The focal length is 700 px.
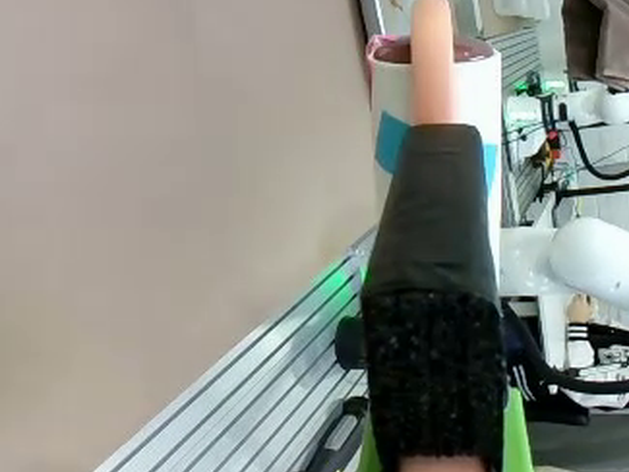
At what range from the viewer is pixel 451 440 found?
100 mm

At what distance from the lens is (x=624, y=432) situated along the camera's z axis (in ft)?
12.562

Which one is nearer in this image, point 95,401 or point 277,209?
point 95,401

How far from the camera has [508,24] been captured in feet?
7.407

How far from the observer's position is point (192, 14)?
0.515 metres

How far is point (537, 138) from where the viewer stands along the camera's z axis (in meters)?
2.095

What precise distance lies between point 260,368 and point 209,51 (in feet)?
1.362

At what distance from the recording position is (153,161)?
47.3 cm

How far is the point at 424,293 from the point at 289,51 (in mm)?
574

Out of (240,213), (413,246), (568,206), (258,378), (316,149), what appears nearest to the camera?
(413,246)

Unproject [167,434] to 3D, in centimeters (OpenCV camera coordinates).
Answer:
(-14.8, 19.4, 66.2)

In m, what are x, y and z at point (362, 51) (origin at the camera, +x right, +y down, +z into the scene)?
(0.053, -0.213, 0.784)

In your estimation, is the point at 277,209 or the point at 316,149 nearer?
the point at 277,209

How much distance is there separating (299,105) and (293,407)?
1.327 feet

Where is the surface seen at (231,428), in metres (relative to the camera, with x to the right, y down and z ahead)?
(-0.096, 0.213, 0.758)

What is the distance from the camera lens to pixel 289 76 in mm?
640

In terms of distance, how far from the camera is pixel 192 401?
2.316ft

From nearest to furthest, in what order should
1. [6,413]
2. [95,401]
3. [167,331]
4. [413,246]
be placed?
[413,246] < [6,413] < [95,401] < [167,331]

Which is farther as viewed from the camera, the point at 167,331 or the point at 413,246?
the point at 167,331

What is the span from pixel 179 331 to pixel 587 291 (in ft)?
2.197

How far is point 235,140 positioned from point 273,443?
1.392 ft

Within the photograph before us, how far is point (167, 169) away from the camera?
19.07 inches

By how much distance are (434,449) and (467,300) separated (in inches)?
0.98
